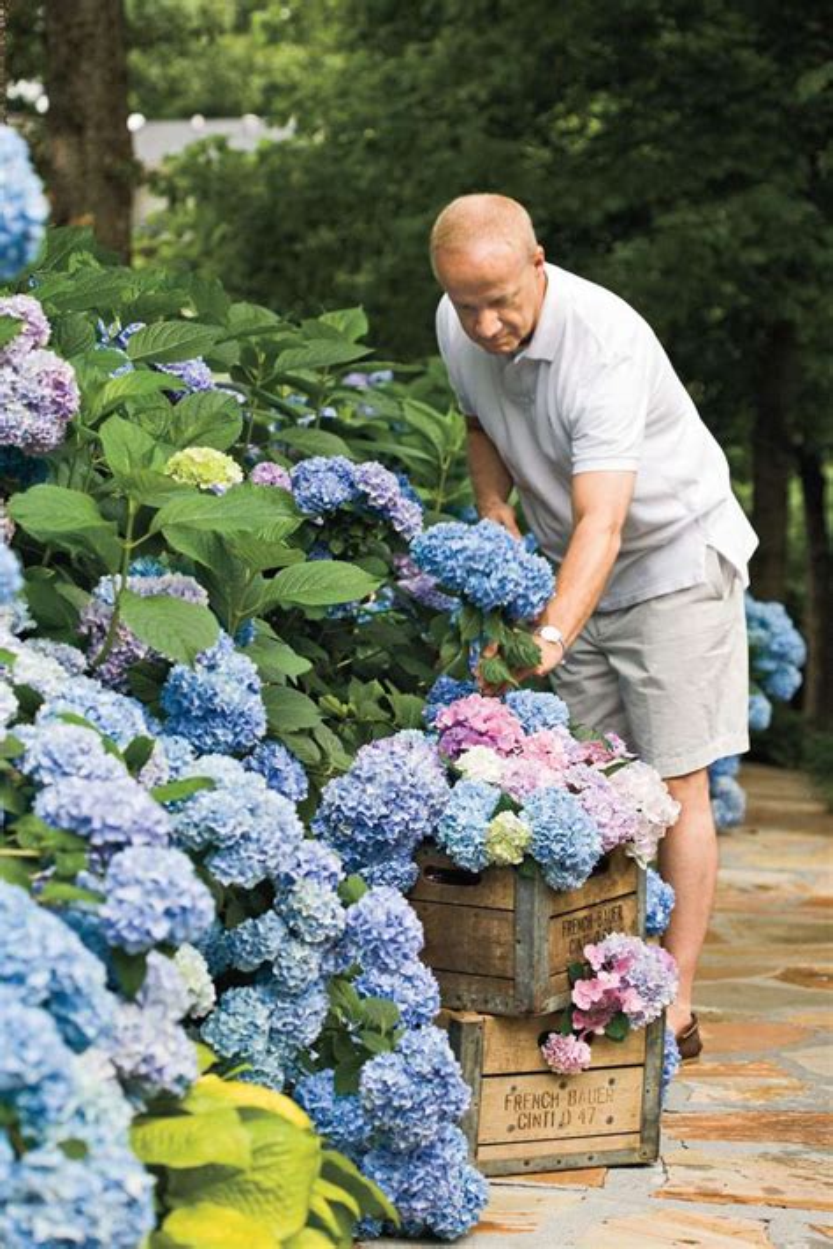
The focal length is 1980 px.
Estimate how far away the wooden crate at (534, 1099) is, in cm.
346.5
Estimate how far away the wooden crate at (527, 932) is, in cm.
335.7
